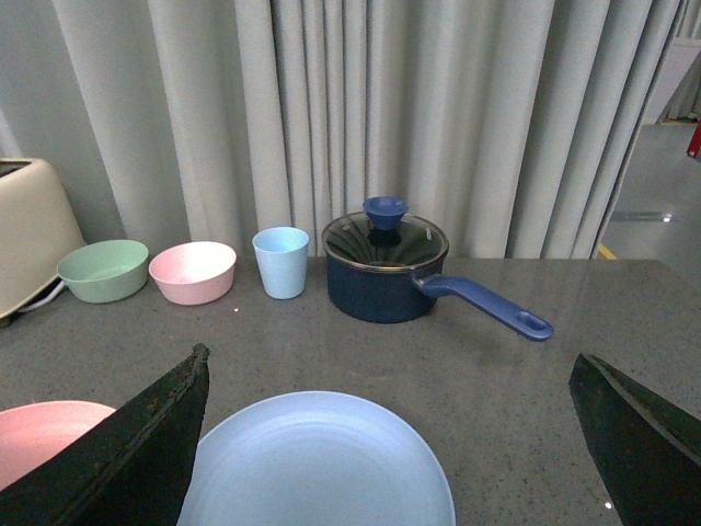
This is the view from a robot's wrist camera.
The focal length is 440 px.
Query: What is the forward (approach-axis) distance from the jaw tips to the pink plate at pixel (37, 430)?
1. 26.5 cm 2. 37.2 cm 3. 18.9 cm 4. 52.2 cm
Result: 3. 18.9 cm
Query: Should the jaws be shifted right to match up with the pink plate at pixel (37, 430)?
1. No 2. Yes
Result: 1. No
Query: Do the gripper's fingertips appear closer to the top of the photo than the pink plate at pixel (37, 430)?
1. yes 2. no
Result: 1. yes
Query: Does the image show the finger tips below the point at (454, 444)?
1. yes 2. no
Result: 2. no
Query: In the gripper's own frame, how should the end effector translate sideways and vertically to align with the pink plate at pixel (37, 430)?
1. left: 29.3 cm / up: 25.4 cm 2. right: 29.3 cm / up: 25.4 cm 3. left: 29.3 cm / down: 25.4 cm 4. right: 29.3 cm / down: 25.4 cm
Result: 3. left: 29.3 cm / down: 25.4 cm
